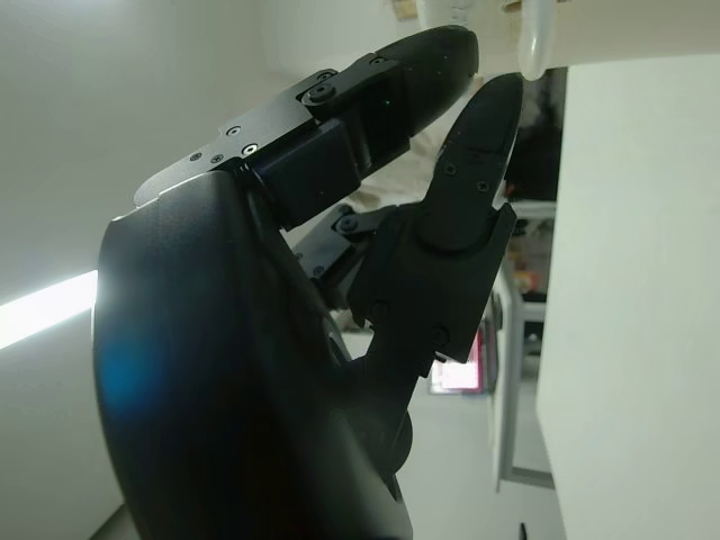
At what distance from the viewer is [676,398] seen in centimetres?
24.5

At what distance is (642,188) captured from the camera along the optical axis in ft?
0.973

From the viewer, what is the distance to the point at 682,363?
0.239 metres

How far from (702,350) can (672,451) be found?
92mm

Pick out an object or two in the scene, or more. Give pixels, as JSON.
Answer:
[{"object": "lever", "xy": [538, 35]}]

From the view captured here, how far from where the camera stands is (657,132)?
0.886 ft

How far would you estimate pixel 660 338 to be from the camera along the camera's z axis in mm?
268

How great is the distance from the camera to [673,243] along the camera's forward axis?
0.826 ft

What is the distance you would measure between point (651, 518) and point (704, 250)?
22.9cm

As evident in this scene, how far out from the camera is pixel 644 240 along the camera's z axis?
295 mm

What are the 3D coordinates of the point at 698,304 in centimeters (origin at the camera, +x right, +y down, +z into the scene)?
(23.7, 3.0, 22.3)

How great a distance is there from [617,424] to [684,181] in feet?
0.842

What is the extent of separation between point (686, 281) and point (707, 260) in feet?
0.093

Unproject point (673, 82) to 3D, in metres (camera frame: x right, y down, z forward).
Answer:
(0.244, -0.135, 0.245)

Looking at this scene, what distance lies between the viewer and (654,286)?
0.279 m
